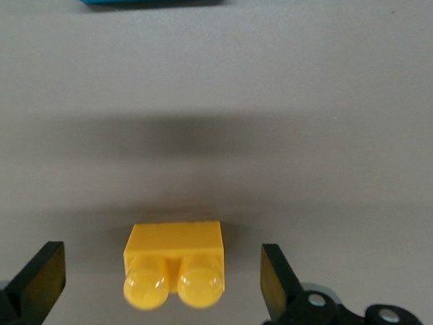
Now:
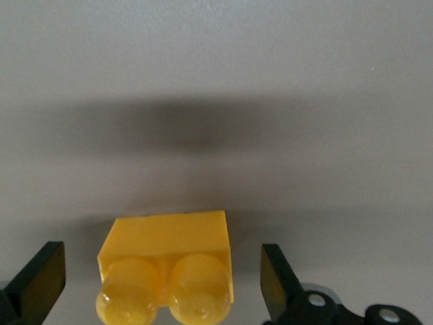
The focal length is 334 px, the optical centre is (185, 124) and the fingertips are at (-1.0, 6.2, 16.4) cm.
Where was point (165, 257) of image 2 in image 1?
[174, 255]
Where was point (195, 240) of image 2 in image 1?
[197, 243]
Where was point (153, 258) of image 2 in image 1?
[165, 255]
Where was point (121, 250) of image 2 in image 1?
[140, 249]
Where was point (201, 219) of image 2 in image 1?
[202, 227]
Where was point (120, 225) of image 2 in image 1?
[138, 229]
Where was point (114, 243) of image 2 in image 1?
[135, 243]
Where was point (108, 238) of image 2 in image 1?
[130, 239]
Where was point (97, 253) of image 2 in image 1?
[122, 250]
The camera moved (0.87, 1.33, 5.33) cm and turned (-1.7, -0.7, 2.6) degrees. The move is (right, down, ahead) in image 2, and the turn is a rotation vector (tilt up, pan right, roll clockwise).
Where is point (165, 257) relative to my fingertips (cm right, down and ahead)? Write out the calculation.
Same point in image 1: (174, 255)
Lens distortion: small
Without the rotation = (174, 255) rotated by (1.7, 0.7, -2.6) degrees = (184, 244)
Shift in x = 184 − 165 = 19 px
Pixels from centre = 184 − 185 = -1 px
Depth = (focal length × move right − pixels from centre × move ahead) / shift = (334 × 0.87 − (-1) × 5.33) / 19 = (290.58 − (-5.33)) / 19 = 295.91 / 19 = 15.6 cm
Right of the camera = (x − centre x) × depth / focal length = (165 − 185) × 15.6 / 334 = -0.9 cm
Down from the camera = (y − centre y) × depth / focal length = (257 − 124) × 15.6 / 334 = 6.2 cm
Offset = (right, down, depth) − fingertips = (-0.9, 6.2, 15.6) − (-1.0, 6.2, 16.4) = (0.1, 0.0, -0.8) cm
Between the fingers? yes
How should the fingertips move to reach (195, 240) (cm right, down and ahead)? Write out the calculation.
Same point in image 1: (197, 243)
Lens distortion: small
Without the rotation = (197, 243) rotated by (1.7, 0.7, -2.6) degrees = (206, 231)
Shift in x = 206 − 195 = 11 px
Pixels from centre = 206 − 185 = 21 px
Depth = (focal length × move right − pixels from centre × move ahead) / shift = (334 × 0.87 − 21 × 5.33) / 11 = (290.58 − 111.93) / 11 = 178.65 / 11 = 16.2 cm
Right of the camera = (x − centre x) × depth / focal length = (195 − 185) × 16.2 / 334 = 0.5 cm
Down from the camera = (y − centre y) × depth / focal length = (240 − 124) × 16.2 / 334 = 5.6 cm
Offset = (right, down, depth) − fingertips = (0.5, 5.6, 16.2) − (-1.0, 6.2, 16.4) = (1.5, -0.6, -0.2) cm
Between the fingers? yes
